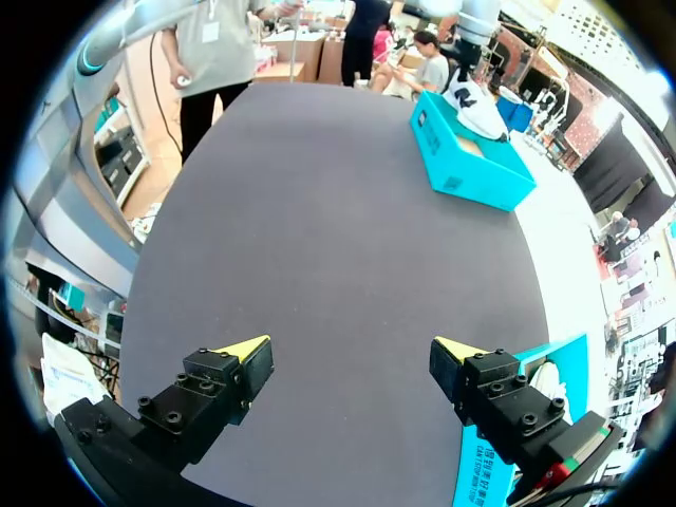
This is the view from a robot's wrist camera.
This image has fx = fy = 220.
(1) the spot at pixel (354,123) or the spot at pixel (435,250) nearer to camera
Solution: the spot at pixel (435,250)
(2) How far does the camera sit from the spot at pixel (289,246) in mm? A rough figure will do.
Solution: roughly 375 mm
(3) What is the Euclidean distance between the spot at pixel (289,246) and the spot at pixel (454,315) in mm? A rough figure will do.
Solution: roughly 325 mm
